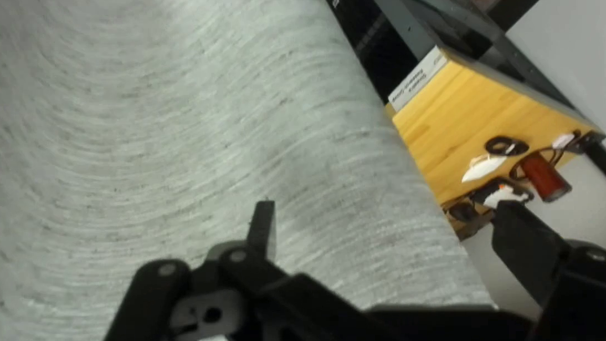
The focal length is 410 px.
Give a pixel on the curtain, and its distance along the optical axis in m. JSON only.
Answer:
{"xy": [170, 128], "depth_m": 0.245}

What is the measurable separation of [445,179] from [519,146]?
23.8 cm

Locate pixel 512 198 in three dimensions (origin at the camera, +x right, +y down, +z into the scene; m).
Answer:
(0.741, 0.098, 1.439)

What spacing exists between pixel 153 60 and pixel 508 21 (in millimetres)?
1852

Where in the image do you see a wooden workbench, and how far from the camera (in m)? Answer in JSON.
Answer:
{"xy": [436, 123], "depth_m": 0.995}

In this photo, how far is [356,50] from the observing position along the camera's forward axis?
47.10 inches

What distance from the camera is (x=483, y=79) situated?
91.4 cm

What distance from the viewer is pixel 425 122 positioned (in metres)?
0.982

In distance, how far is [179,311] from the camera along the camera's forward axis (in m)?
0.102

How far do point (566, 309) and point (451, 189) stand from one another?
134.2 cm

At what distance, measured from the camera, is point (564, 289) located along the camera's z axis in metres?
0.093

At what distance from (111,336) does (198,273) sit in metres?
0.032

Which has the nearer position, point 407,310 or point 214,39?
point 407,310

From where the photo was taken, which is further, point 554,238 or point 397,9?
point 397,9

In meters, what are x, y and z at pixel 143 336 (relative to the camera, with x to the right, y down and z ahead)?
(-0.033, 0.035, 0.086)

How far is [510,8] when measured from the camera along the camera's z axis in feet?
5.678

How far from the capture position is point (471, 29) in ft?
5.245

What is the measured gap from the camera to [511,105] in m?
1.037

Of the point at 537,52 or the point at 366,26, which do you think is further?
the point at 537,52

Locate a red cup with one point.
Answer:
(544, 174)
